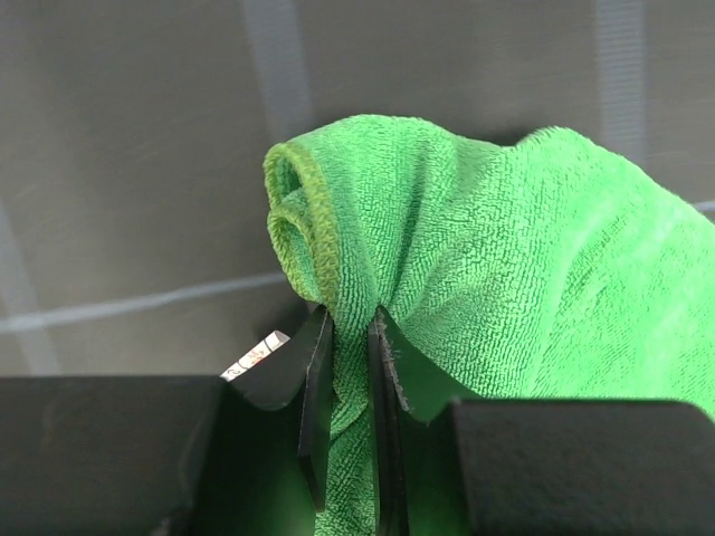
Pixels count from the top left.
**Need depth of the spot at pixel [652, 480] from the camera.**
Roughly 3.0 cm.

**What's the camera depth reading for the spot at pixel [201, 254]?**
Roughly 15.0 cm.

**How far away from the viewer does the spot at pixel [76, 143] sit?**
Roughly 14.2 cm.

